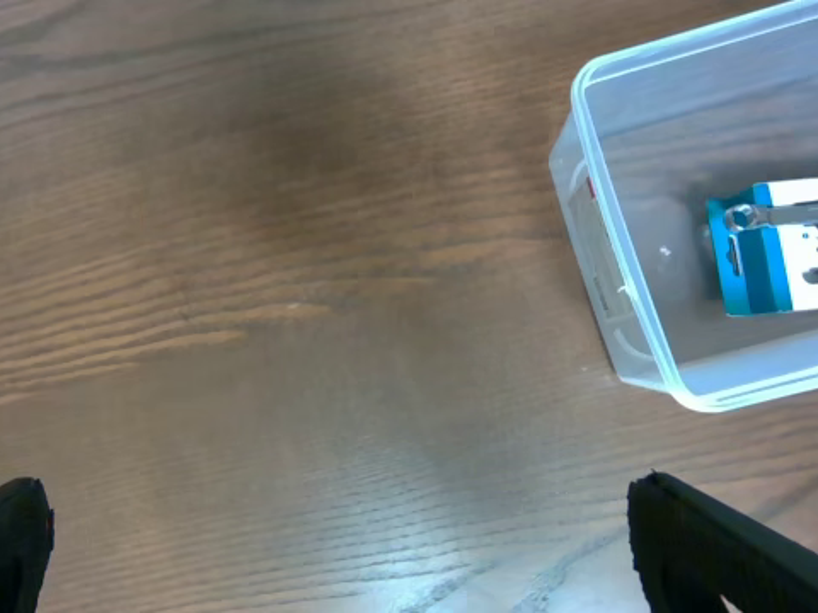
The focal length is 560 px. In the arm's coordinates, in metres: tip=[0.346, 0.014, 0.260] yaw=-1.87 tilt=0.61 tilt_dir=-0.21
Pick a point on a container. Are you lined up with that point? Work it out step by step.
Container: pixel (754, 101)
Spot straight below the gripper: (385, 422)
Offset right in the picture ≈ 0.250 m
Offset up in the picture ≈ 0.217 m
Picture right, in the arm's axes = (cos(yaw), sin(yaw)) = (cos(-1.87), sin(-1.87)) = (-0.295, -0.956)
Picture up, in the arm's axes = (-sin(yaw), cos(yaw)) = (0.956, -0.295)
Move = offset right × picture right + offset up × picture up = 0.250 × (-0.295, -0.956) + 0.217 × (0.956, -0.295) = (0.134, -0.303) m
Goal = tip + move = (0.346, 0.014) + (0.134, -0.303) = (0.480, -0.289) m
Distance to move = √(0.134² + (-0.303)²) = 0.331 m
Lined up (within 0.02 m)? 0.331 ≥ 0.02, so no
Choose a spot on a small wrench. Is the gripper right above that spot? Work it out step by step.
Small wrench: pixel (745, 215)
Spot straight below the gripper: (385, 422)
Offset right in the picture ≈ 0.214 m
Offset up in the picture ≈ 0.125 m
Picture right, in the arm's axes = (cos(yaw), sin(yaw)) = (cos(-1.87), sin(-1.87)) = (-0.295, -0.956)
Picture up, in the arm's axes = (-sin(yaw), cos(yaw)) = (0.956, -0.295)
Move = offset right × picture right + offset up × picture up = 0.214 × (-0.295, -0.956) + 0.125 × (0.956, -0.295) = (0.056, -0.241) m
Goal = tip + move = (0.346, 0.014) + (0.056, -0.241) = (0.402, -0.227) m
Distance to move = √(0.056² + (-0.241)²) = 0.247 m
Lined up (within 0.02 m)? 0.247 ≥ 0.02, so no
